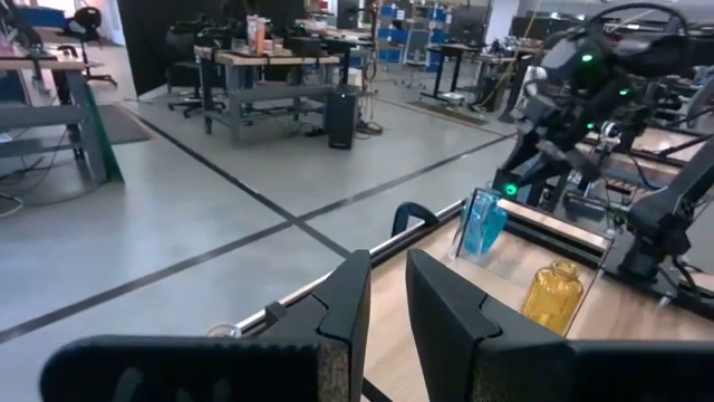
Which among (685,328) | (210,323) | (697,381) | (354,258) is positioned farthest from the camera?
(210,323)

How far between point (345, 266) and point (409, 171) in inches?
138.58

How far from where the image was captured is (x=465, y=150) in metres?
4.351

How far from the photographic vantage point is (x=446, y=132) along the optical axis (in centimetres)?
499.3

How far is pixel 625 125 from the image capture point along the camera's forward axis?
1491 millimetres

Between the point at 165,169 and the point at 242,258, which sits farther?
the point at 165,169

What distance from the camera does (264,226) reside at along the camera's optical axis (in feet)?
7.819

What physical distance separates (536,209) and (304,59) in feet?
10.762

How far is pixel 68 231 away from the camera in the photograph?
82.65 inches

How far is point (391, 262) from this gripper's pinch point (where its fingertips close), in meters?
0.585

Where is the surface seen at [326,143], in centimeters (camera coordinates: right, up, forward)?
(-36.6, 67.1, 401.5)

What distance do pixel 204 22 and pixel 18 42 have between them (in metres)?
1.700

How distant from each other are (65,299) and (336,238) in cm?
140.9

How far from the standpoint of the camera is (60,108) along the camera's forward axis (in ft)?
7.685

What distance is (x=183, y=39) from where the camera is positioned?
4.244 m

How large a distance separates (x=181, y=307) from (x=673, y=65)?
1.849m

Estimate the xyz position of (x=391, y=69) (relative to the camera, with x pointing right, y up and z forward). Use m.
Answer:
(0.597, 2.529, 6.799)

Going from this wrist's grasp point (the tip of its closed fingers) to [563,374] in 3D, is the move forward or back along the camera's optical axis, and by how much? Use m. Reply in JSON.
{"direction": "back", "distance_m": 0.071}

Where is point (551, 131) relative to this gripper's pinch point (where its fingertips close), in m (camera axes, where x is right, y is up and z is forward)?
(0.285, 0.131, 0.441)

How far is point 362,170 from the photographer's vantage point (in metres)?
3.438

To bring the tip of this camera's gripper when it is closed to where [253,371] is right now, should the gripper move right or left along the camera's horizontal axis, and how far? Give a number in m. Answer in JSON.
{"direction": "left", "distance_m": 0.020}

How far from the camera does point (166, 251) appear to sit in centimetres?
202.8

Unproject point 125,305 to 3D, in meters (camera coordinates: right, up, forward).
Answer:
(-1.077, -0.466, 1.647)

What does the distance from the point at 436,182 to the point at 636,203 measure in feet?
8.887

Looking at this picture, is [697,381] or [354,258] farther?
[354,258]

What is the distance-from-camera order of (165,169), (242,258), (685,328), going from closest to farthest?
(685,328), (242,258), (165,169)

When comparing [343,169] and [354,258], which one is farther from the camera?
[343,169]
